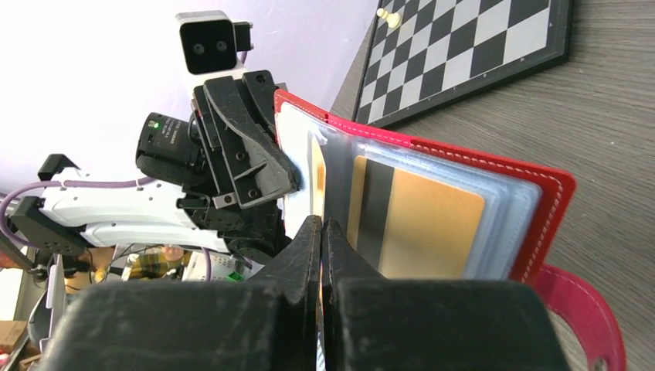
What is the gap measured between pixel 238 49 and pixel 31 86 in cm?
55.0

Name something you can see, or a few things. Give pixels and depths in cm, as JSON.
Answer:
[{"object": "gold card", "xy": [421, 224], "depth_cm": 12.3}]

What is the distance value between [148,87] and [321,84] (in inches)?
13.39

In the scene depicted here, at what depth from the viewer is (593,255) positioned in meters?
0.20

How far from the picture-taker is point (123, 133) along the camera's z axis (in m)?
0.65

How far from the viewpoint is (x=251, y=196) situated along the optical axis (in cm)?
24.7

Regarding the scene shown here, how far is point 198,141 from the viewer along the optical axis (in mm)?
319

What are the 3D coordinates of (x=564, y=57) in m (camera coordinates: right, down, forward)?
(0.174, -0.095, 0.245)

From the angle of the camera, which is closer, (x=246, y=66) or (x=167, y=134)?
(x=167, y=134)

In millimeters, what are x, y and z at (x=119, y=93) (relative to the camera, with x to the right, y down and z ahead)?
(-396, -174, 623)

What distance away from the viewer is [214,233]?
44.1 centimetres

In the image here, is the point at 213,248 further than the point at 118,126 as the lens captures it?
No

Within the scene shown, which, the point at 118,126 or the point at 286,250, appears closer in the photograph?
the point at 286,250

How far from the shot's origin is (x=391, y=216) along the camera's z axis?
13.2 cm

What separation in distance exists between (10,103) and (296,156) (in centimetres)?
69.2

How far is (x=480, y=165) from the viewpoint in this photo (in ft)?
0.35

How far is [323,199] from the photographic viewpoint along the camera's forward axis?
0.16 meters

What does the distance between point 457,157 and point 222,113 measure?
179mm
